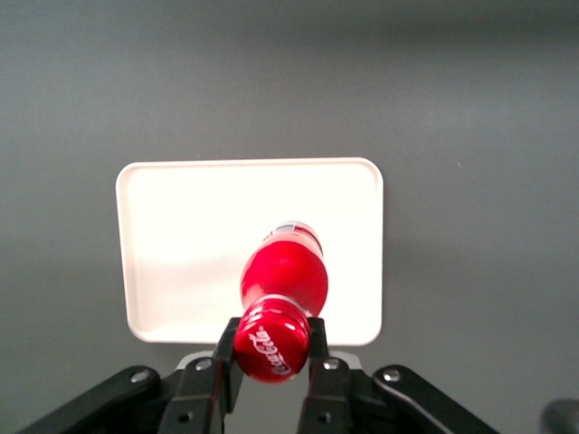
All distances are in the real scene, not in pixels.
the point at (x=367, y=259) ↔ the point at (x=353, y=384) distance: 41.6 centimeters
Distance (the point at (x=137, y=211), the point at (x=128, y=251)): 6.4 centimeters
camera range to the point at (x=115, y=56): 48.8 centimeters
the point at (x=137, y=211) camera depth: 51.5 centimeters
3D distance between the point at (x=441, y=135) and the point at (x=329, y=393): 46.6 centimeters
